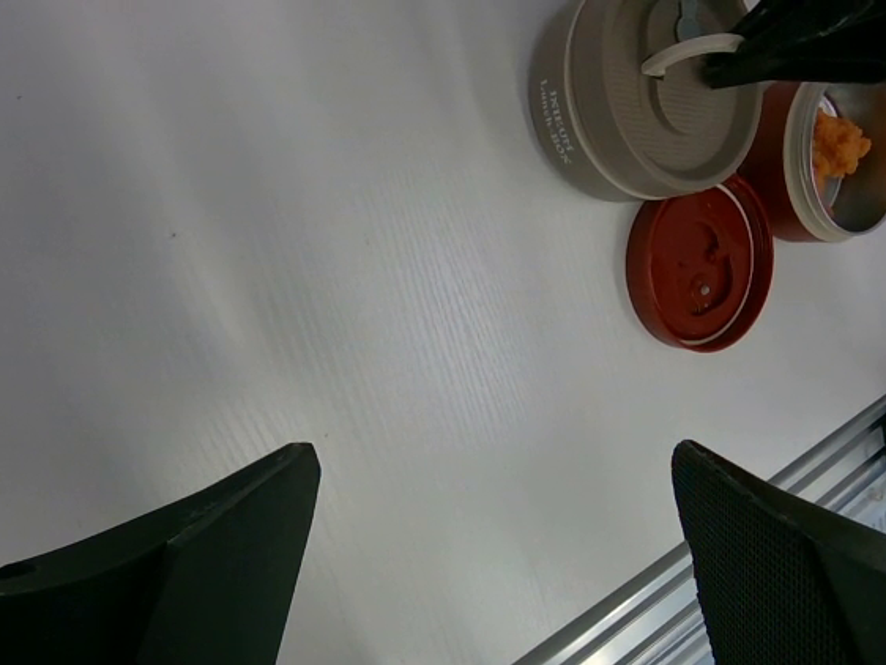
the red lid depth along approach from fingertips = 24.7 centimetres.
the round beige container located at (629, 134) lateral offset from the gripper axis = Right 6.7 centimetres.
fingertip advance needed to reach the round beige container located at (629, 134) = 20.1 centimetres.
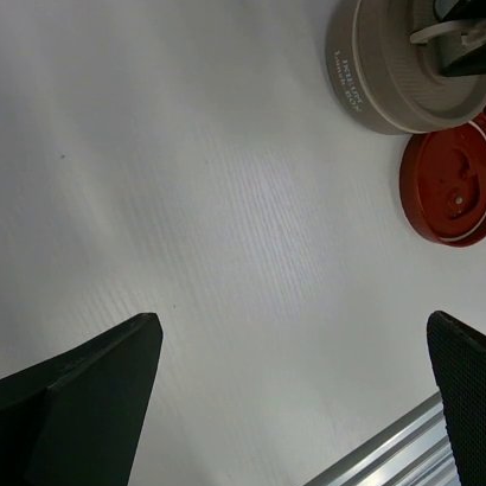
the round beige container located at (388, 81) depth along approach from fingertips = 20.3 centimetres.
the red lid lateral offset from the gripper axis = Right 14.5 centimetres.
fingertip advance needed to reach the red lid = 24.2 centimetres.
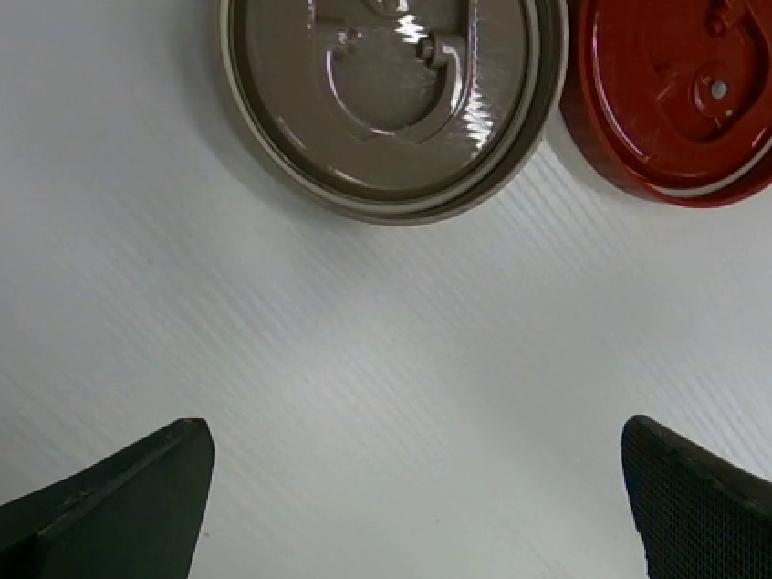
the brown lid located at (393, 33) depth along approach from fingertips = 14.4 centimetres.
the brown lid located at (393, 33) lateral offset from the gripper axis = Left 0.6 centimetres.
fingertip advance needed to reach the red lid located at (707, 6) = 18.7 centimetres.
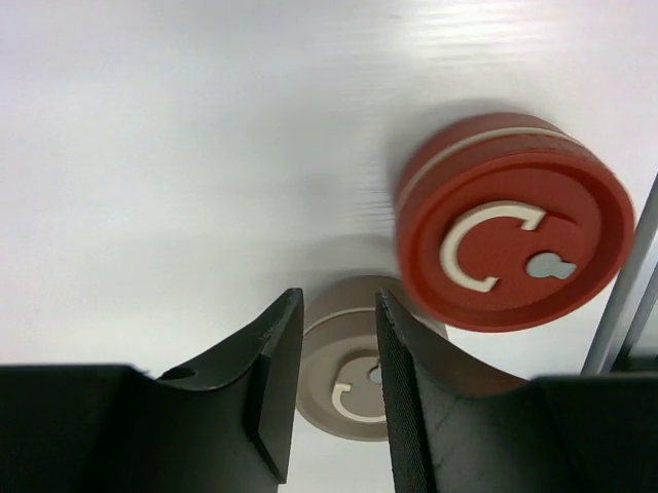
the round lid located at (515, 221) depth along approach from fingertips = 5.5 centimetres.
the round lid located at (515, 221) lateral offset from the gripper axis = Right 8.7 centimetres.
